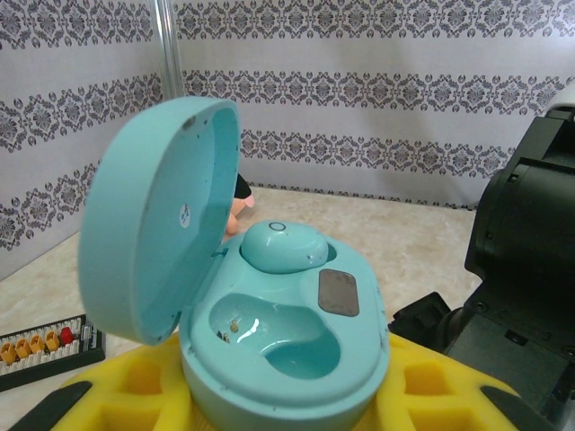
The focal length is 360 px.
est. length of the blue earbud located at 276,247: 2.1cm
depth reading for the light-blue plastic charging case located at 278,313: 7.2cm
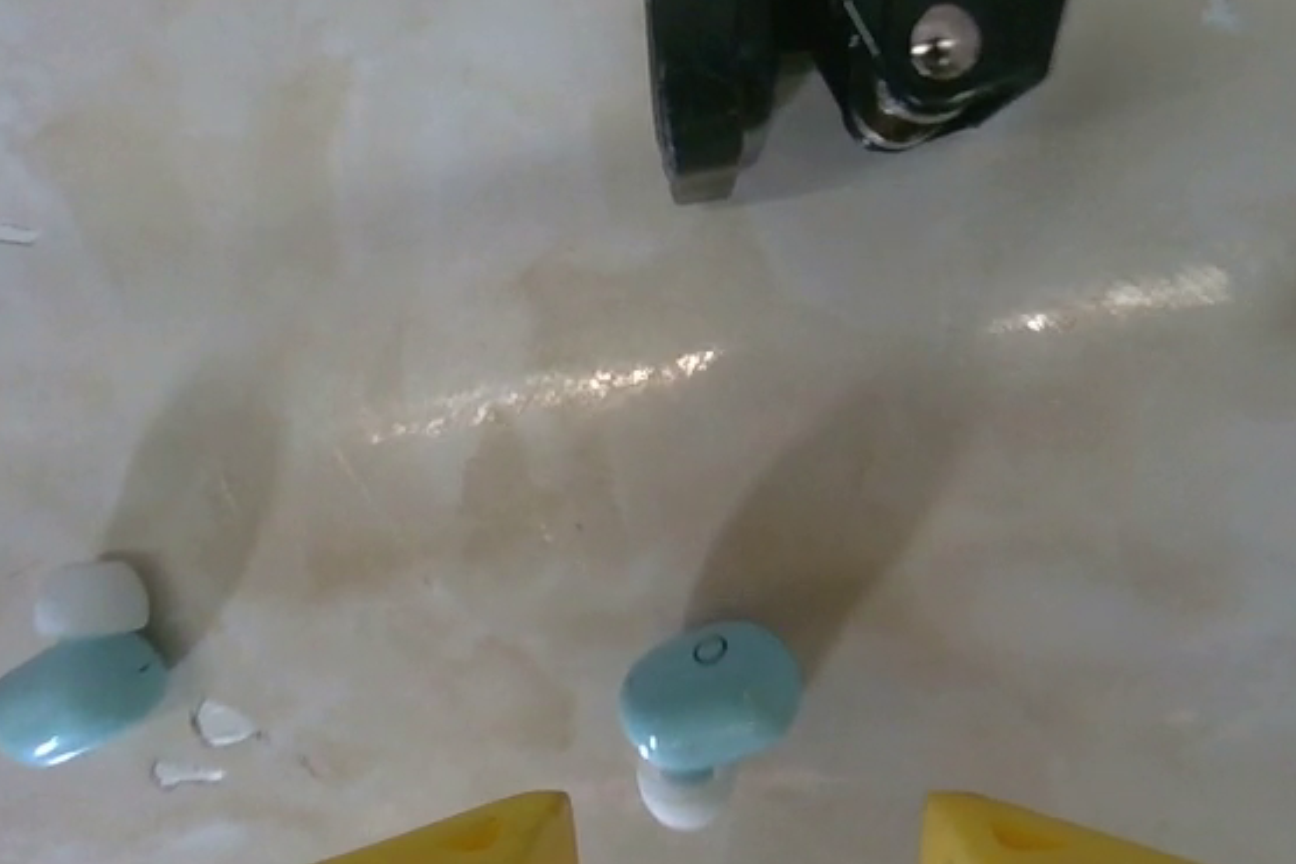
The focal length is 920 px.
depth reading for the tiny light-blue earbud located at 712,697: 10.8cm
